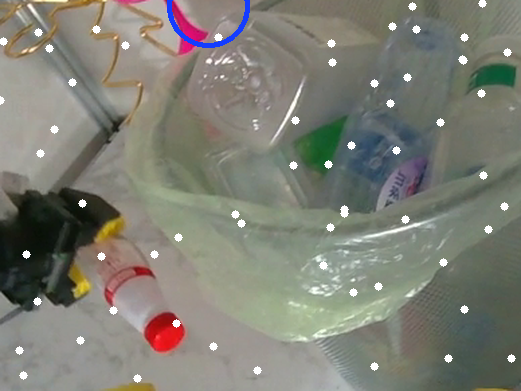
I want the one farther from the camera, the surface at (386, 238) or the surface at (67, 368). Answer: surface at (67, 368)
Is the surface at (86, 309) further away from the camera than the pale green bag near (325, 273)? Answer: Yes.
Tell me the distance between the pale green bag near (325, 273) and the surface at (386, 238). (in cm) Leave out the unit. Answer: 3.0
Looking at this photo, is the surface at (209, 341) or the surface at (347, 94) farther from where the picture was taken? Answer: surface at (209, 341)
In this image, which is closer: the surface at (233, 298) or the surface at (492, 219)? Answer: surface at (492, 219)
